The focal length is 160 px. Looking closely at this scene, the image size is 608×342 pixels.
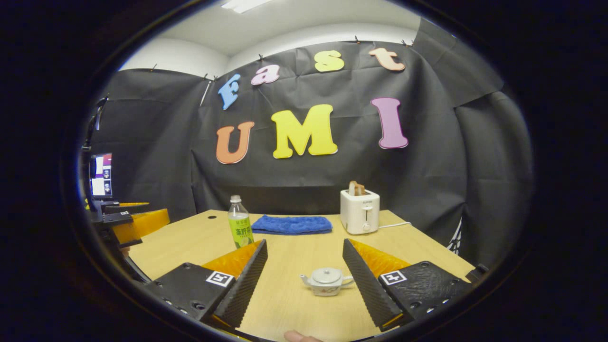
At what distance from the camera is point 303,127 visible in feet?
2.632

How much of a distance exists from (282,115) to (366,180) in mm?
627

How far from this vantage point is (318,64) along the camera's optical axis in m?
0.813

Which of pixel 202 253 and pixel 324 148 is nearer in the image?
pixel 202 253

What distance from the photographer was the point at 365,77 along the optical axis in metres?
0.708

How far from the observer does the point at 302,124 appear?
2.642ft

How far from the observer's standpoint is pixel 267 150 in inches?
33.00

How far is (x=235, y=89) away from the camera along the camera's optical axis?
0.978 metres

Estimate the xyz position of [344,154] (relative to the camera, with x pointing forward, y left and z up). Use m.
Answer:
(0.744, -0.198, 0.115)

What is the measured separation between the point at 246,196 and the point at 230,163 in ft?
0.866

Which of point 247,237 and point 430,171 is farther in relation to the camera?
point 430,171

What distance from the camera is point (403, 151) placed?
2.140 feet

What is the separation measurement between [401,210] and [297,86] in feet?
3.443

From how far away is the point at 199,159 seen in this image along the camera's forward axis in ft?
3.015

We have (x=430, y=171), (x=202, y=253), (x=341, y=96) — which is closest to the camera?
(x=202, y=253)

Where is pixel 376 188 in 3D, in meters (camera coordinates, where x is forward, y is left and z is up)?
(0.732, -0.371, -0.086)

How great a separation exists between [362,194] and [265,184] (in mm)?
510

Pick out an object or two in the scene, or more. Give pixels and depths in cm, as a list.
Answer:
- bottle (239, 228): 36.2 cm
- teapot (327, 281): 20.3 cm
- table (294, 247): 46.6 cm
